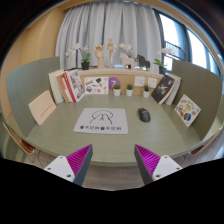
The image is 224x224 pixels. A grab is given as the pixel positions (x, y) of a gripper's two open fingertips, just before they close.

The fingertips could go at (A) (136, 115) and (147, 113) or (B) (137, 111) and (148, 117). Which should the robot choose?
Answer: A

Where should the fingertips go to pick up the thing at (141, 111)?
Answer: [[137, 116], [151, 116]]

